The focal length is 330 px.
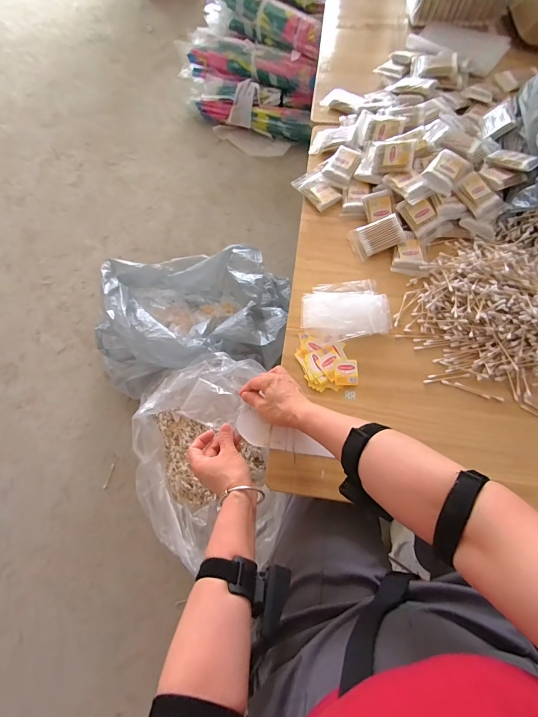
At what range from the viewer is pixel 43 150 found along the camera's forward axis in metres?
1.427

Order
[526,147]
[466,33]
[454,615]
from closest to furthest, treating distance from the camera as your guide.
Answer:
[454,615] → [526,147] → [466,33]

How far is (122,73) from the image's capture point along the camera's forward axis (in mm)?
1569

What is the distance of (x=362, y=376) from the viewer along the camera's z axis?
516mm

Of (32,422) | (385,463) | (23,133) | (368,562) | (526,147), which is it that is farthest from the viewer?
(23,133)

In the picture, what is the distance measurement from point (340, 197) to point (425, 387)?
380 millimetres

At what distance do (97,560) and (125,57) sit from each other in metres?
2.129

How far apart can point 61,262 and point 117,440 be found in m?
0.740

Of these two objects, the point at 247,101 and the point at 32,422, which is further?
the point at 247,101

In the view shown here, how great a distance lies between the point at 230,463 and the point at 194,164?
4.121 feet

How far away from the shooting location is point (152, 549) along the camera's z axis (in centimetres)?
89.7

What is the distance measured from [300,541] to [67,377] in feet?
3.231

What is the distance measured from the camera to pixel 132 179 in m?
1.358

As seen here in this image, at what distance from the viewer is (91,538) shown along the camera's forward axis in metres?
0.938

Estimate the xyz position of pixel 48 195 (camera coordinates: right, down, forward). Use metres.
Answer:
(-0.894, -0.660, 1.348)

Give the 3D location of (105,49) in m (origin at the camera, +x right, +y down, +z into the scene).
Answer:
(-0.809, -1.531, 1.645)

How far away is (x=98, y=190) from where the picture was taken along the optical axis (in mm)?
1342

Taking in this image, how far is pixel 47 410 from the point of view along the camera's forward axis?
106.2 cm

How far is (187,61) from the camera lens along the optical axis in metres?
1.345

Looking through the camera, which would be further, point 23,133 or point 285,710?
point 23,133

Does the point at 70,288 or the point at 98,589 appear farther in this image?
the point at 70,288

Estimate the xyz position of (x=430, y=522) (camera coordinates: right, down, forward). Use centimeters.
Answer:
(13.7, 13.9, 28.3)

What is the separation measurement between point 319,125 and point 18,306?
1.173m
